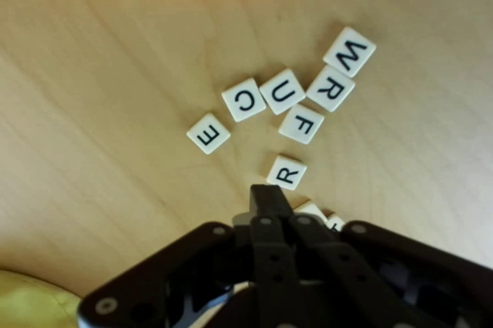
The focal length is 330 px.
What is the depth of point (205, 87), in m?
0.181
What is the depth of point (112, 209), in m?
0.221
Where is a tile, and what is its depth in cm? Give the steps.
Position in the image: (352, 49)
Opposite edges: (334, 42), (364, 63)
Apparent size = √((364 - 334)² + (63 - 42)²) = 37 px
Actual size ≈ 1.9 cm
Distance = focal length × actual size / apparent size = 330 × 1.9 / 37 = 16.9 cm
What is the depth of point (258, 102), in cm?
18.0
